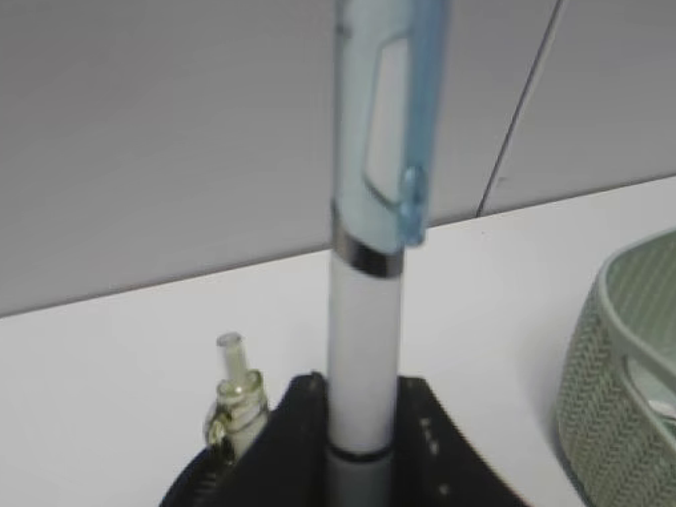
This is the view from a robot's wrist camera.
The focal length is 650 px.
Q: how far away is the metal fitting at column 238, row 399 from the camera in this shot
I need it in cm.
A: It's roughly 15 centimeters from the lens.
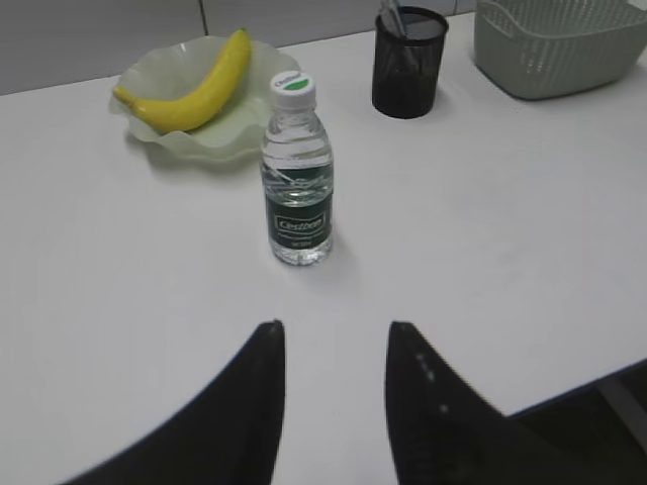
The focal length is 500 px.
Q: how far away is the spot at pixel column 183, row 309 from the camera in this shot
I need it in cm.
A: It's roughly 41 centimeters from the lens.
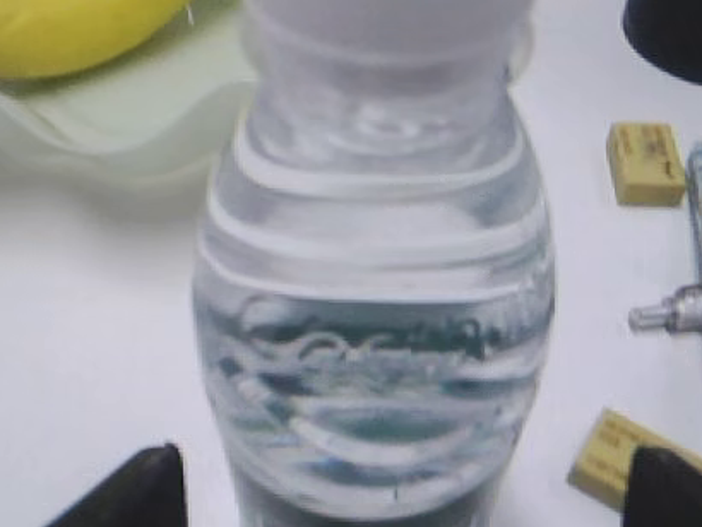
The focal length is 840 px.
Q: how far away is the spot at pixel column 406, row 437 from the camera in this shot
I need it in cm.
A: It's roughly 12 centimeters from the lens.
